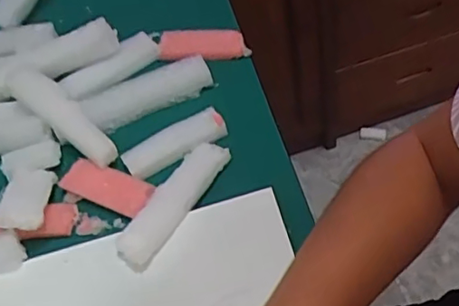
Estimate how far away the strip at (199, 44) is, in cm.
55.8
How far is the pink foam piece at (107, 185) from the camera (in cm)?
47.2
